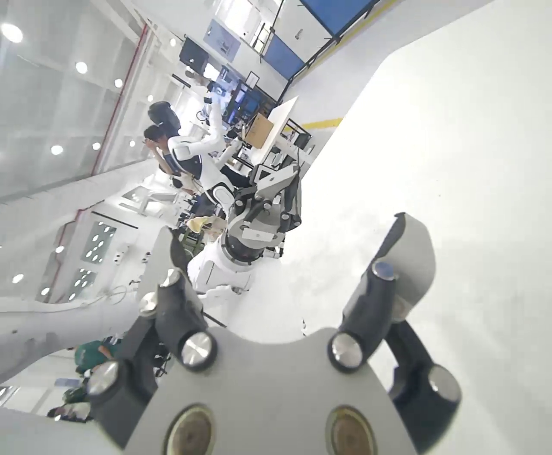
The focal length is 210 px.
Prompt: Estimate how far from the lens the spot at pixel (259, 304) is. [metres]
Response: around 1.82 metres

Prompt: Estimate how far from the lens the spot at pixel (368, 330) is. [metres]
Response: around 0.06 metres

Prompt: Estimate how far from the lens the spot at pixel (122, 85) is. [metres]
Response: around 4.50 metres

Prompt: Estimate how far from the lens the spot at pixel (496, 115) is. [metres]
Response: around 0.22 metres

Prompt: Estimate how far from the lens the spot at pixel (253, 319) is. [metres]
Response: around 1.81 metres

